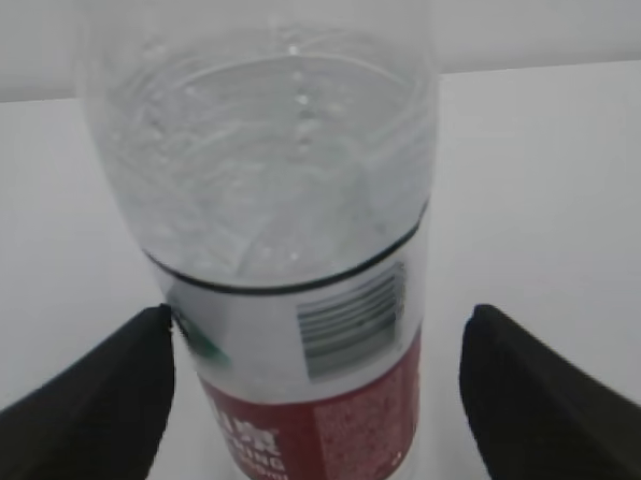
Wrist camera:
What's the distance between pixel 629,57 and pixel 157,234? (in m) 0.368 metres
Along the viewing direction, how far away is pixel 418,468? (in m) 0.181 metres
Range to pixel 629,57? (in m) 0.397 metres
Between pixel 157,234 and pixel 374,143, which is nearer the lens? pixel 157,234
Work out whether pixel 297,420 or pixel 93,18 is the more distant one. pixel 93,18
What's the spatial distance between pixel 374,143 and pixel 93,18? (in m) 0.228 metres
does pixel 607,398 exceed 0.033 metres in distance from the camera yes
